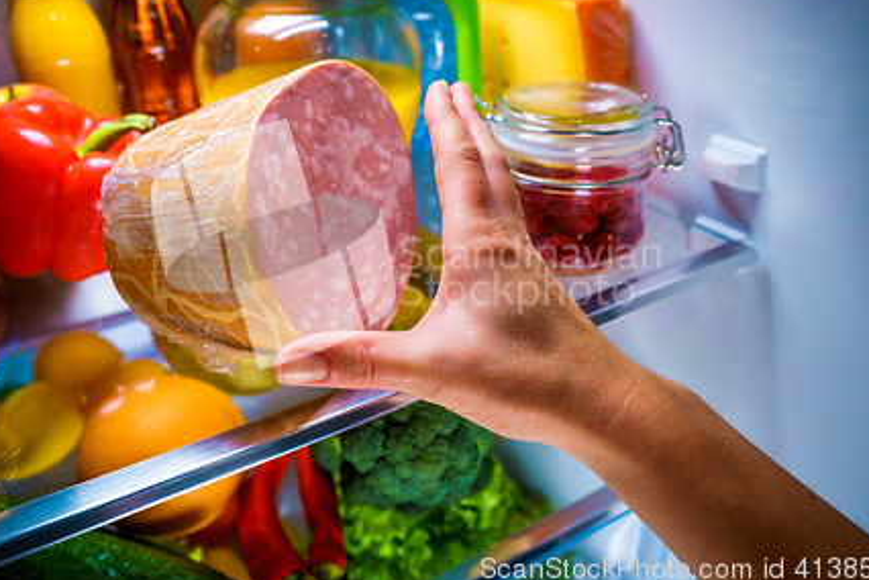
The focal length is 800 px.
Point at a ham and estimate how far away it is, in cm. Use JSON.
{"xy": [266, 217], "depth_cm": 35.3}
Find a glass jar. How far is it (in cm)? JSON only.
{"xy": [309, 39], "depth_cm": 48.4}
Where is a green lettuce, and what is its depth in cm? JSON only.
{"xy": [435, 532], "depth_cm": 57.2}
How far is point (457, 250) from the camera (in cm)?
35.3
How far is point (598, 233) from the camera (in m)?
0.48
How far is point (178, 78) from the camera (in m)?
0.58
